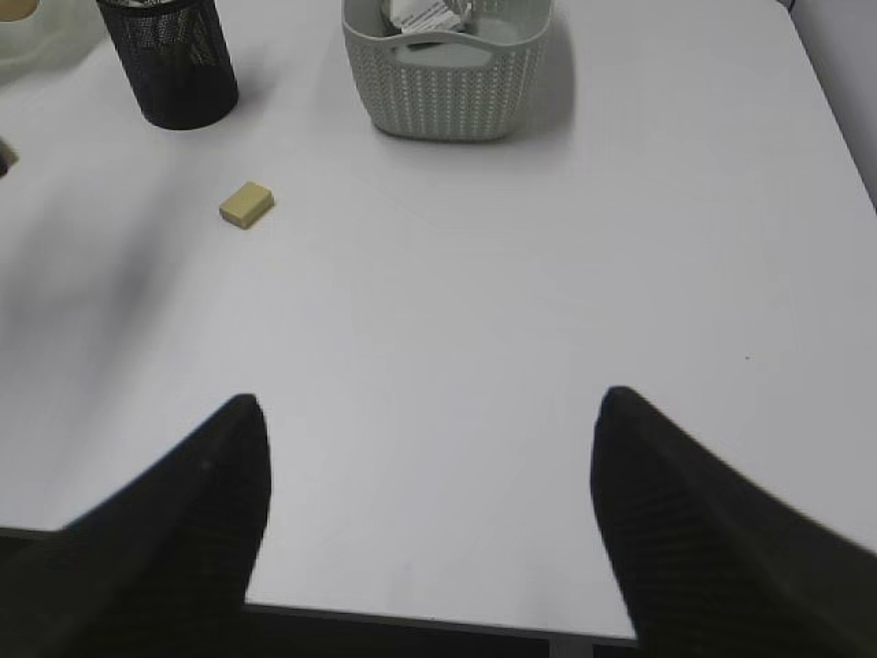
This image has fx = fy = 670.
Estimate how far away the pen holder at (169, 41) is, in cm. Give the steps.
Actual span ≈ 7.5 cm
Edges: (126, 71), (224, 38)
Span in the image = sqrt((224 - 126)^2 + (71 - 38)^2) = 103 px
Depth = focal length * actual span / span in the image = 670 * 7.5 / 103 = 48.8 cm
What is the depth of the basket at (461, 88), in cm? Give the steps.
Actual span ≈ 13.1 cm
Edges: (352, 70), (536, 70)
Span in the image = 536 - 352 = 184 px
Depth = focal length * actual span / span in the image = 670 * 13.1 / 184 = 47.7 cm
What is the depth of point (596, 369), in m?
0.40
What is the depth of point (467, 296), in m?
0.43
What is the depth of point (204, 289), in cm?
43.3
